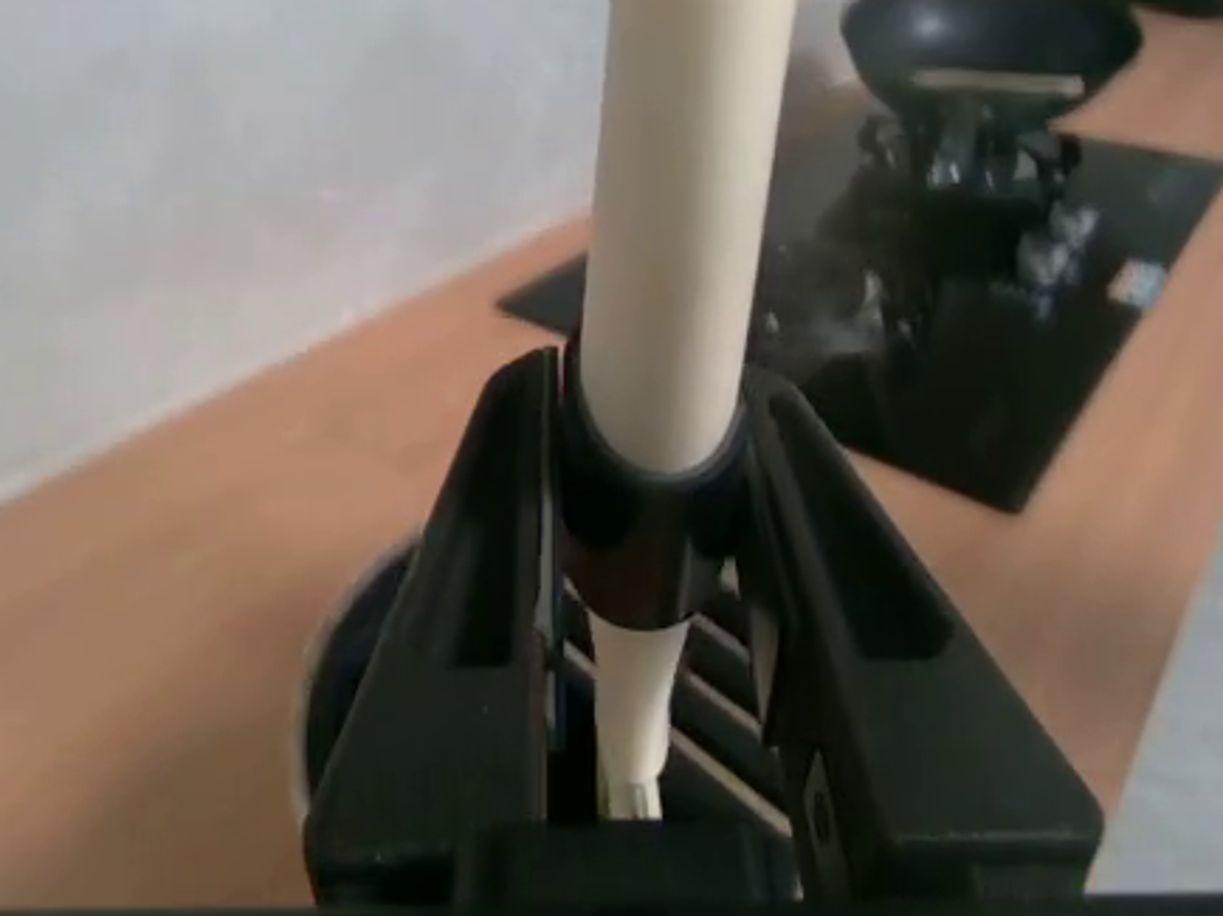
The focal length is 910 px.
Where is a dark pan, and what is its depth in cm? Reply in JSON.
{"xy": [987, 40], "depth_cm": 97.2}
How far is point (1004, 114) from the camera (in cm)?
81.9
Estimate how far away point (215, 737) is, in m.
0.401
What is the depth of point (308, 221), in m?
0.666
